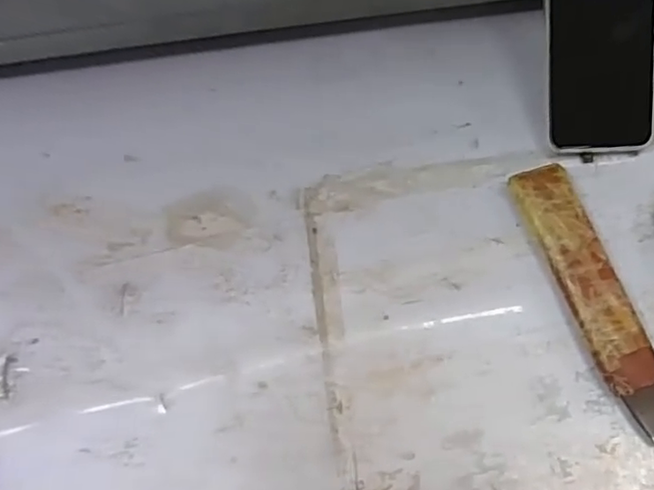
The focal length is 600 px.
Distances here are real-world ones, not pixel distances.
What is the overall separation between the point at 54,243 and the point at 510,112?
32.0 centimetres

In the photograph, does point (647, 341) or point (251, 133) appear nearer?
point (647, 341)

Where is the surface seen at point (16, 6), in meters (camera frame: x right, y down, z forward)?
(-0.183, -0.146, 0.437)

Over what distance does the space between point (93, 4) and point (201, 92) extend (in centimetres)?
8.0

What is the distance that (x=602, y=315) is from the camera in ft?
1.099

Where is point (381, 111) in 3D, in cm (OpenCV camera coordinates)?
(4.3, -9.6, 44.2)

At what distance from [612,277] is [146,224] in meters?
0.307

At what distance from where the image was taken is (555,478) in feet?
1.043

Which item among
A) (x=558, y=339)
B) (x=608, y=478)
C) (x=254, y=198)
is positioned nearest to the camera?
(x=608, y=478)

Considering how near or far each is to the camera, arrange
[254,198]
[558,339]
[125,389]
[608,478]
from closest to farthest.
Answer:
1. [608,478]
2. [558,339]
3. [125,389]
4. [254,198]

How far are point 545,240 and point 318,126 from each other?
0.594 feet

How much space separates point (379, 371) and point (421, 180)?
0.138 m

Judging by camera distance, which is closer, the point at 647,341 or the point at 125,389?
the point at 647,341

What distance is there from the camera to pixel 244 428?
37.1cm

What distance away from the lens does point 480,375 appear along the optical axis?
13.85 inches

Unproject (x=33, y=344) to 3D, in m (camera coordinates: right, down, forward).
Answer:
(-0.170, 0.062, 0.417)

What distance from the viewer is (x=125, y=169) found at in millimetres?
460

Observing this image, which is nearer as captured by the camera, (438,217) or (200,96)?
(438,217)

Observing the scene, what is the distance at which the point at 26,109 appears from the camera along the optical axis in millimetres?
497

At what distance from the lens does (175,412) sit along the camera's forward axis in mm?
379

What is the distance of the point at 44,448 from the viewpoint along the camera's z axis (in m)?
0.387

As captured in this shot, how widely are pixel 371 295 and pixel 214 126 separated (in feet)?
0.557

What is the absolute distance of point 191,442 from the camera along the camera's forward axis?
37.1 cm
